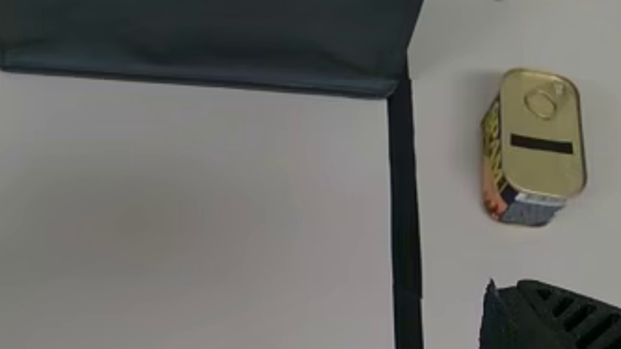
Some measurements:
Input: How wide is the can from the gripper's point of view (cm)?
Output: 6.5
Input: Determine the length of the can. Use cm.
Output: 10.8
Input: Estimate the camera's range to the black strip at (404, 193). Use cm.
Output: 50.8
Input: Find the depth of the can. Use cm.
Output: 48.2
